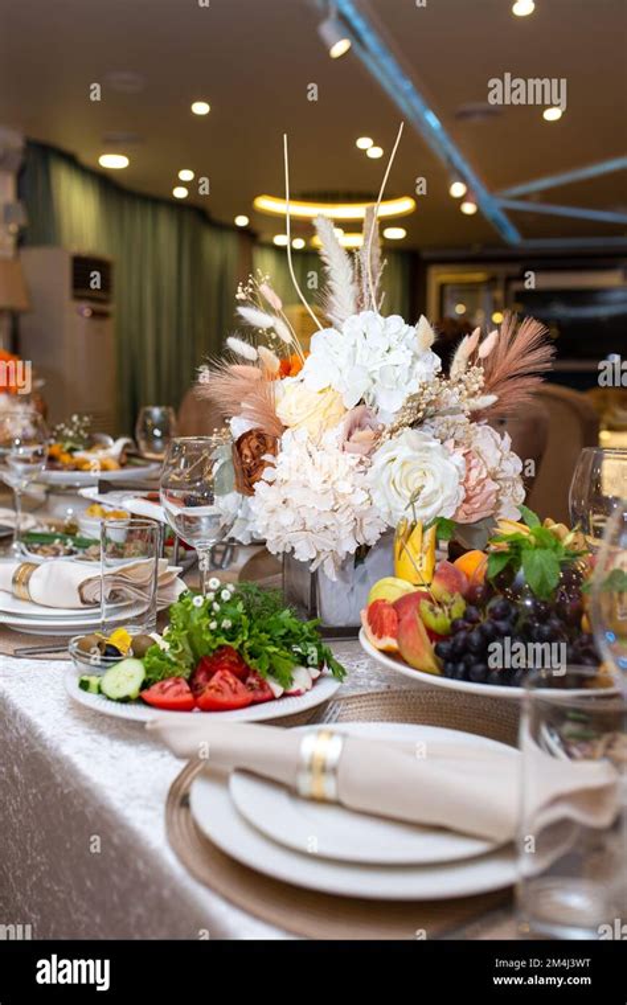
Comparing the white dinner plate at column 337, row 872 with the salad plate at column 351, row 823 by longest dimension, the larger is the white dinner plate.
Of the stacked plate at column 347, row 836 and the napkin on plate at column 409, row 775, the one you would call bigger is the napkin on plate.
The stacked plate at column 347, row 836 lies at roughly 1.19 m from the camera.
